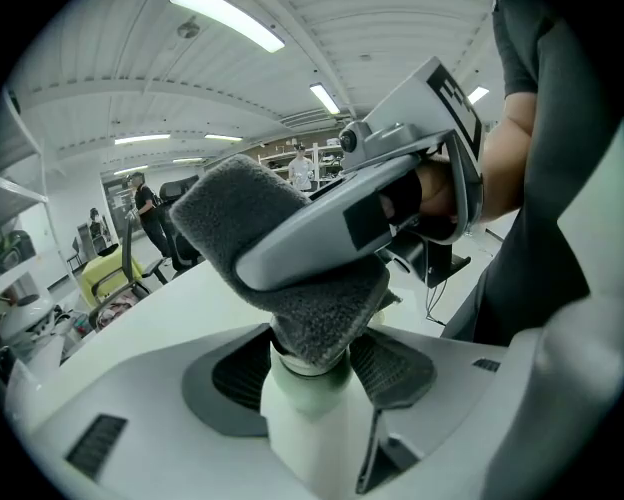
The range from the camera to the spot at pixel x=241, y=302 is 0.287 m.
The range from the camera to the spot at pixel x=360, y=187 is 0.069 m.
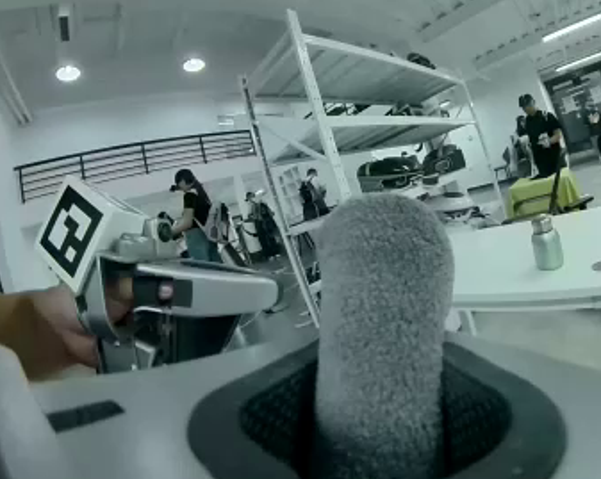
The range from the camera to the grey cloth @ x=380, y=271 is 0.070 m.
The range from the camera to the spot at pixel x=407, y=97 is 2.191 m.
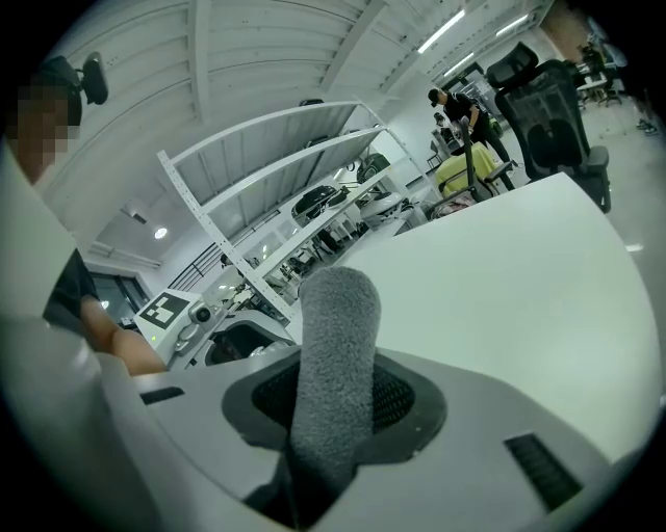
The range from the camera to the spot at pixel x=245, y=218 is 1.096 m.
The range from the camera to the spot at pixel x=287, y=150 is 1.380 m.
